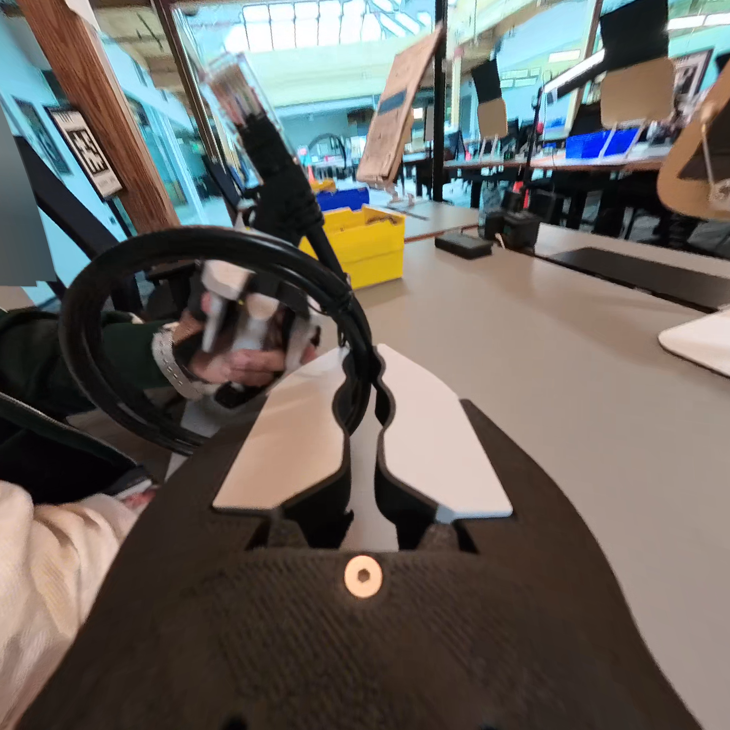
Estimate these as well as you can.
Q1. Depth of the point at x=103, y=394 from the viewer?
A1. 4.8 inches.

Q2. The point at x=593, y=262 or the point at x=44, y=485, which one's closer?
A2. The point at x=44, y=485.

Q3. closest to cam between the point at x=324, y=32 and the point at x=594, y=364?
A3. The point at x=594, y=364.

